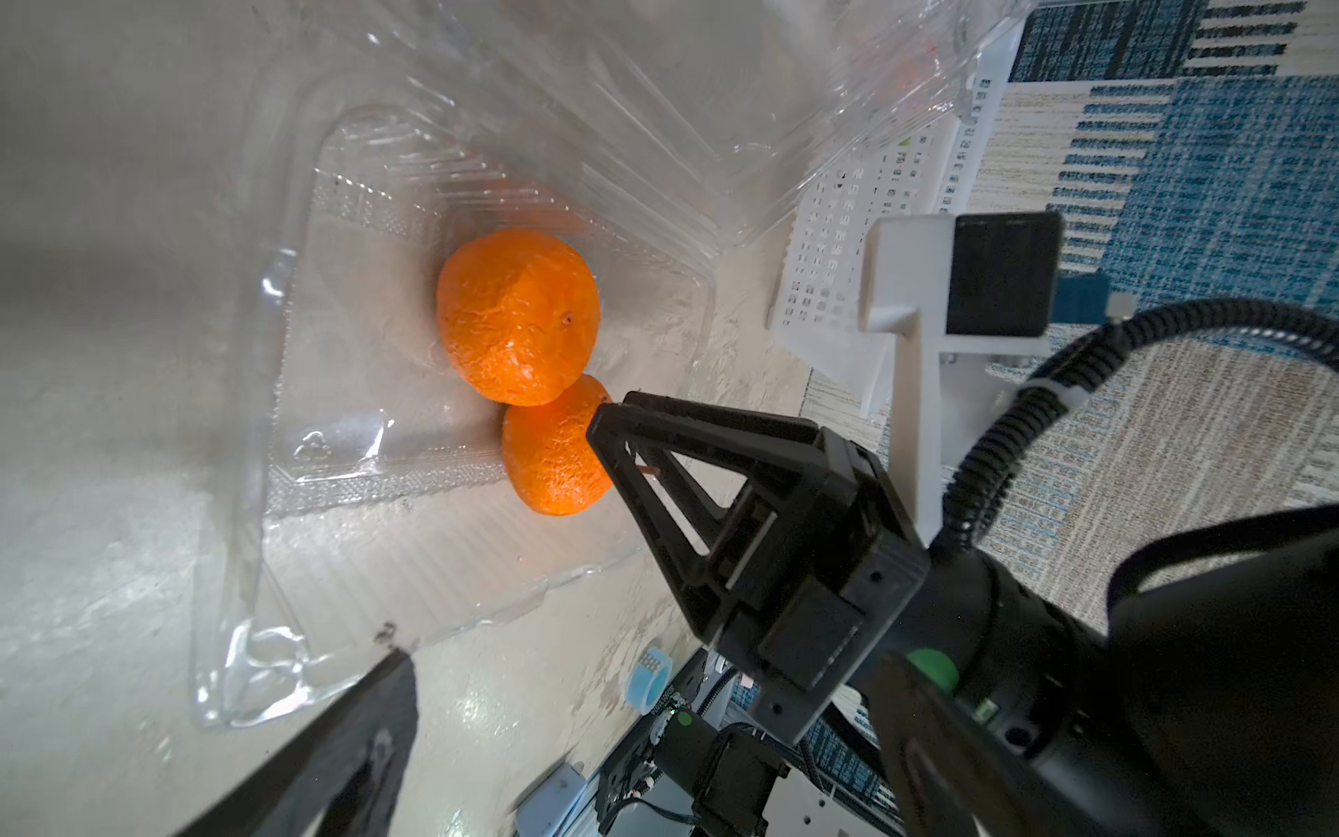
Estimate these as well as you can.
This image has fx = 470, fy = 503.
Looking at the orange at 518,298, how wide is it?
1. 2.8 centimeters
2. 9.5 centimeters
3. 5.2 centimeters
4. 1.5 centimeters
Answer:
3.
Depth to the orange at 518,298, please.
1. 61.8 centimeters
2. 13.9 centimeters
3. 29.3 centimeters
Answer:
2.
